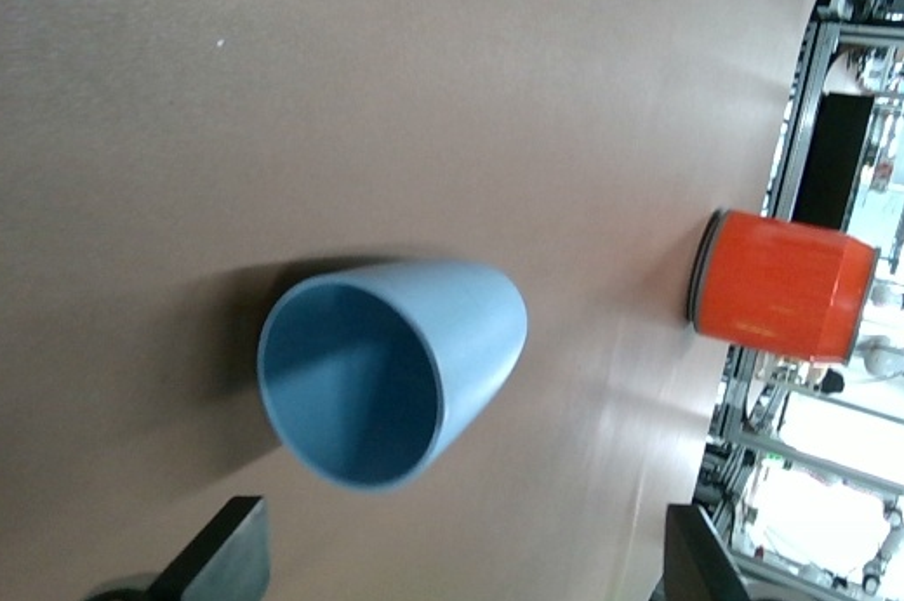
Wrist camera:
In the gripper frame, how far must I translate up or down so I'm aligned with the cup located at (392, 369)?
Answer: Up: 16 millimeters
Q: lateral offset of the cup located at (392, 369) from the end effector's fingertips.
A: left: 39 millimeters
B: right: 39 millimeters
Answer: A
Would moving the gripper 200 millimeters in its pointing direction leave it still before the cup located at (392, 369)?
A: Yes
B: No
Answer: B
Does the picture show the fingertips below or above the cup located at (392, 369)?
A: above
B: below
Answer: B
